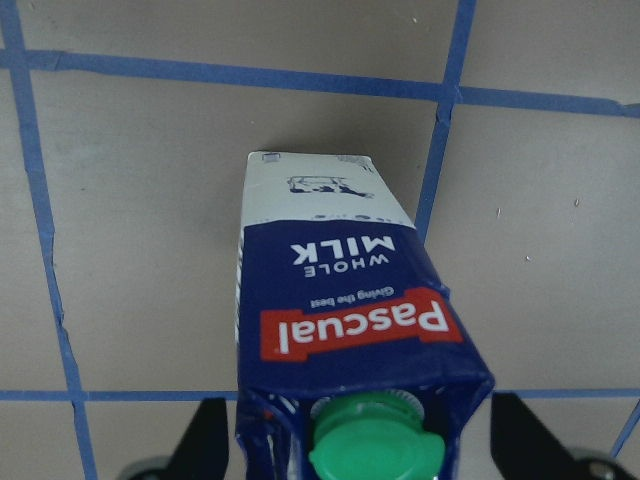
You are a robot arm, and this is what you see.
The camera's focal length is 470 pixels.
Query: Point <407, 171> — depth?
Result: 292 mm, roughly.
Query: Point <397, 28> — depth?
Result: 253 mm, roughly.
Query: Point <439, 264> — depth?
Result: 326 mm, roughly.
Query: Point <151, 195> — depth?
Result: 283 mm, roughly.
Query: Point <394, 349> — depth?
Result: 129 mm, roughly.
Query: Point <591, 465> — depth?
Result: 104 mm, roughly.
